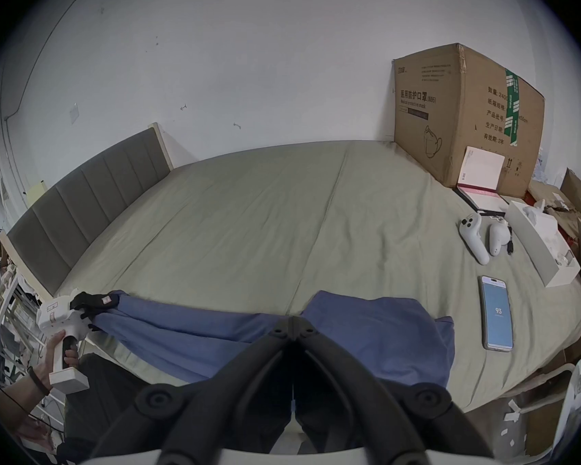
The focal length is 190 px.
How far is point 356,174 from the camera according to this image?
24.00 inches

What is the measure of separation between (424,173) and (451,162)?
0.125 m

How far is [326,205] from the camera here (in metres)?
0.484

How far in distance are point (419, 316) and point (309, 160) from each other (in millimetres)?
699

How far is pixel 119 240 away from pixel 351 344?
0.799 m

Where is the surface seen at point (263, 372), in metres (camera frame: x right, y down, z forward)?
(-0.010, 0.053, 0.061)

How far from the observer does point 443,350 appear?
16.7cm

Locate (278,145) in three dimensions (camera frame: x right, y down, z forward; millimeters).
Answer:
(-71, -508, 1063)

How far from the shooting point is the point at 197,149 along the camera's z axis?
114.0 cm

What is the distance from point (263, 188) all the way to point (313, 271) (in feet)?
1.244

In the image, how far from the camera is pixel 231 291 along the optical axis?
12.54 inches

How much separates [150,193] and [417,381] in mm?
1234

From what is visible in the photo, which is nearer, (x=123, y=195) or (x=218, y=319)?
(x=218, y=319)

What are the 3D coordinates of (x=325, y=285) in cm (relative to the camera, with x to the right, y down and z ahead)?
(5.7, 8.6, 30.4)

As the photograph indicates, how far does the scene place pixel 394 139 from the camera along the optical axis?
954 mm

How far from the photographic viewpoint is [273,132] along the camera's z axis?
1045 millimetres

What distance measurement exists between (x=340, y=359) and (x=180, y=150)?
1.475 m

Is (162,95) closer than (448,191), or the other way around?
(448,191)

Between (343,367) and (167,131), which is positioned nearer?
(343,367)

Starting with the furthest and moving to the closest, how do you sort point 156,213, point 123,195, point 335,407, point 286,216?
point 123,195
point 156,213
point 286,216
point 335,407

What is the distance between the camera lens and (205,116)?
3.259ft

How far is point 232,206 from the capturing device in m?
0.556

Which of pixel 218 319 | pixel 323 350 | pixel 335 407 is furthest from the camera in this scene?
pixel 218 319
